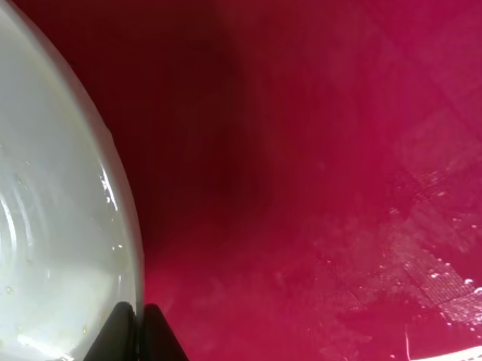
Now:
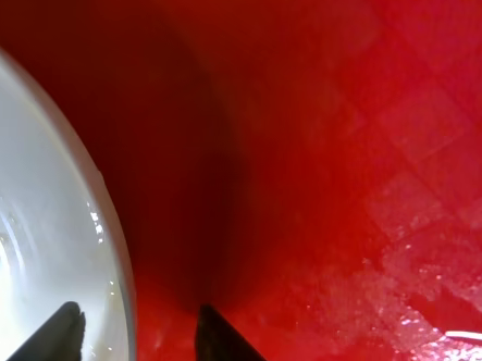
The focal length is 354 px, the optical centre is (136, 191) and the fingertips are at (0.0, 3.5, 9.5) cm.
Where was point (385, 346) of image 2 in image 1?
[411, 302]
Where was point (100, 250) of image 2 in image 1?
[110, 206]
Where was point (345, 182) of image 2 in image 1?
[374, 125]
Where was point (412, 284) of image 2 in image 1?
[445, 235]
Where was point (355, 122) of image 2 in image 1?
[389, 55]
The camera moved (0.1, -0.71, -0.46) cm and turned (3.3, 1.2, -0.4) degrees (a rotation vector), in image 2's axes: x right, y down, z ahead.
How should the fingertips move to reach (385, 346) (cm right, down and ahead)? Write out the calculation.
Same point in image 1: (411, 302)
Lens distortion: small
Without the rotation = (411, 302) rotated by (-3.3, -1.2, 0.4) degrees = (404, 325)
Disparity in y = 325 - 346 = -21 px
Pixels from centre = 325 - 191 = 134 px
Depth = (focal length · move down - pixels from centre · move ahead) / disparity = (354 · (-0.71) - 134 · (-0.46)) / (-21) = (-251.34 - (-61.64)) / (-21) = -189.7 / (-21) = 9.0 cm
Right of the camera = (x - centre x) · depth / focal length = (385 - 136) · 9.0 / 354 = 6.3 cm
Down from the camera = (y - centre y) · depth / focal length = (346 - 191) · 9.0 / 354 = 3.9 cm
Offset = (right, down, depth) - fingertips = (6.3, 3.9, 9.0) - (0.0, 3.5, 9.5) = (6.3, 0.4, -0.5) cm
Between the fingers? no
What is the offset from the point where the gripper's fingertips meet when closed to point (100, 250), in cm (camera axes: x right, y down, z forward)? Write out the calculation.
Same point in image 1: (110, 206)
Lens distortion: small
Without the rotation = (110, 206) rotated by (-3.3, -1.2, 0.4) degrees = (102, 226)
Disparity in y = 226 - 250 = -24 px
Pixels from centre = 226 - 191 = 35 px
Depth = (focal length · move down - pixels from centre · move ahead) / disparity = (354 · (-0.71) - 35 · (-0.46)) / (-24) = (-251.34 - (-16.1)) / (-24) = -235.24 / (-24) = 9.8 cm
Right of the camera = (x - centre x) · depth / focal length = (100 - 136) · 9.8 / 354 = -1.0 cm
Down from the camera = (y - centre y) · depth / focal length = (250 - 191) · 9.8 / 354 = 1.6 cm
Offset = (right, down, depth) - fingertips = (-1.0, 1.6, 9.8) - (0.0, 3.5, 9.5) = (-1.0, -1.9, 0.3) cm
Between the fingers? maybe
